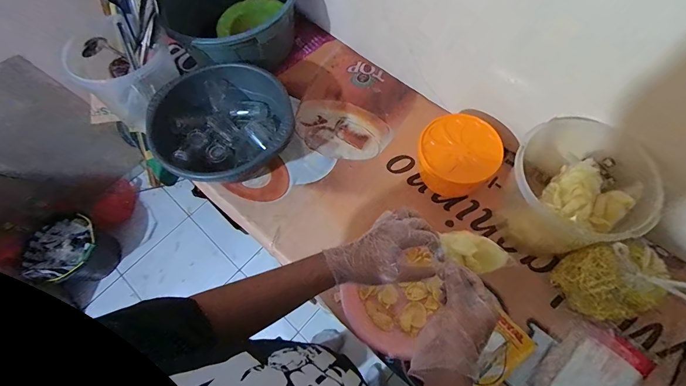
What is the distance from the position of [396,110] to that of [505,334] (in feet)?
2.113

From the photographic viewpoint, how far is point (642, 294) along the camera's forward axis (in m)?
0.670

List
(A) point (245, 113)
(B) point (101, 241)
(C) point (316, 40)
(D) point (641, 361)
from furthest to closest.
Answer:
1. (B) point (101, 241)
2. (C) point (316, 40)
3. (A) point (245, 113)
4. (D) point (641, 361)

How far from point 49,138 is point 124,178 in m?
0.365

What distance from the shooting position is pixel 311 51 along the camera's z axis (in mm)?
1117

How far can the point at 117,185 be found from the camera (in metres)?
1.687

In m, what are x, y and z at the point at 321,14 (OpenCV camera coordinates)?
(-0.071, -0.574, 1.098)

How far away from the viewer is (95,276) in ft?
5.015

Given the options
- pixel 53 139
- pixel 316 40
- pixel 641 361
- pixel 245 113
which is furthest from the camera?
pixel 53 139

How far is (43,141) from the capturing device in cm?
140.4

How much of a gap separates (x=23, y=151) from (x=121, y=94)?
88.8 cm

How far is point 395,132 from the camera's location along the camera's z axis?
98.0 cm

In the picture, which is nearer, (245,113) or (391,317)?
(391,317)

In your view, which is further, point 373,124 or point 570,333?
point 373,124

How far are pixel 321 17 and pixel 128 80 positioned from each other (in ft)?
1.981

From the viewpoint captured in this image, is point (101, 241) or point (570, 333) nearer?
point (570, 333)

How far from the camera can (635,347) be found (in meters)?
0.716

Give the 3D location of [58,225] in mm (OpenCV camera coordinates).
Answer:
(-1190, 136, 1426)

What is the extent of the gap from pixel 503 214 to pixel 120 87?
0.983m

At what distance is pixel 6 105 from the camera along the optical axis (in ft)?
4.057

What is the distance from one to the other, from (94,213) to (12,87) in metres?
0.632

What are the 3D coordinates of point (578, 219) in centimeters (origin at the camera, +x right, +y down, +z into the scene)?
(41.2, 4.6, 59.5)

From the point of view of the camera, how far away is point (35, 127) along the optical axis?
1.354 meters
